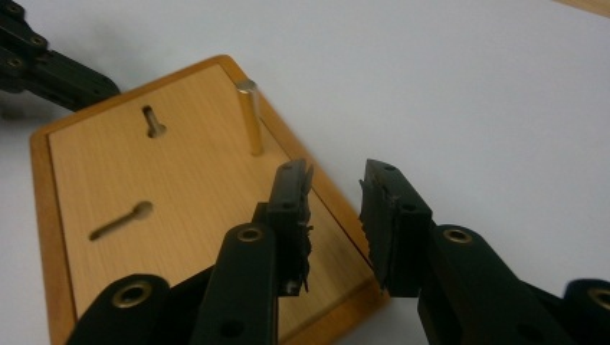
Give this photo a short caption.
Black gripper over a slotted wooden board
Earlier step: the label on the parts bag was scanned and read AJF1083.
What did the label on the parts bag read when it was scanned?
AJF1083
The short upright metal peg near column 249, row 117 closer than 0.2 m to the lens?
yes
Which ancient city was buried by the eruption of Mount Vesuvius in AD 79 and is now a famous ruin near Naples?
The city was Pompeii.
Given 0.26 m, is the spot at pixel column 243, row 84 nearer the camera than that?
yes
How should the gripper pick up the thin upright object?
Grip its sides gently and lift straight up
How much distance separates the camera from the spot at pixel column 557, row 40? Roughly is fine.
around 0.21 m
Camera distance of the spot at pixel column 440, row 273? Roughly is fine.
around 0.06 m
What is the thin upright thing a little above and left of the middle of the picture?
A brass-coloured peg
